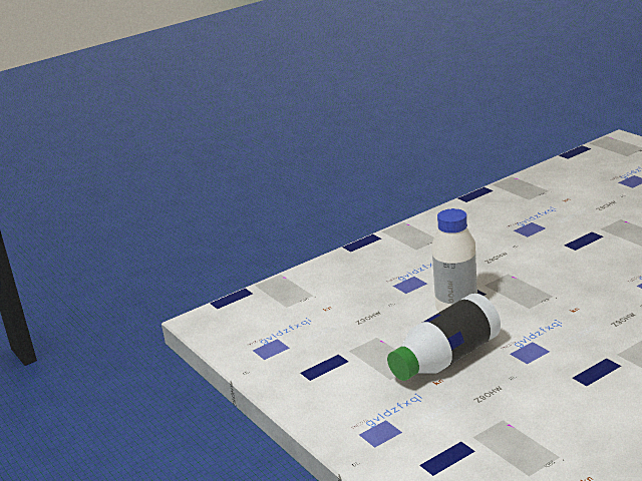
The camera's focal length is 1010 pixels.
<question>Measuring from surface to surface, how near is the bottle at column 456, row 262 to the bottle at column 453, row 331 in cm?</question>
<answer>Approximately 2.4 cm.</answer>
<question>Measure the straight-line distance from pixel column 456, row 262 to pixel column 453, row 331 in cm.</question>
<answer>Approximately 9.7 cm.</answer>
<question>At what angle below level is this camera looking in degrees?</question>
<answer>Approximately 27 deg.</answer>
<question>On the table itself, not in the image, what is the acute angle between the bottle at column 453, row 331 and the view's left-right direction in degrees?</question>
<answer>Approximately 40 deg.</answer>
